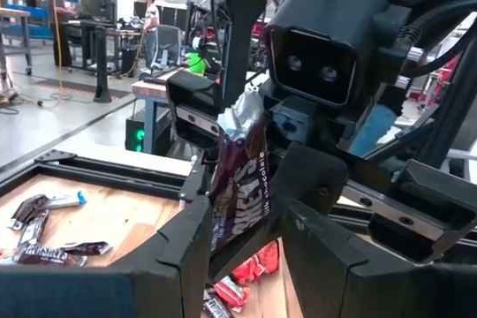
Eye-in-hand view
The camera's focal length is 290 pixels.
What's the fingertip-to-target distance if the target is the dark brown wrapped candy at pixel <239, 191>?

0.9 centimetres

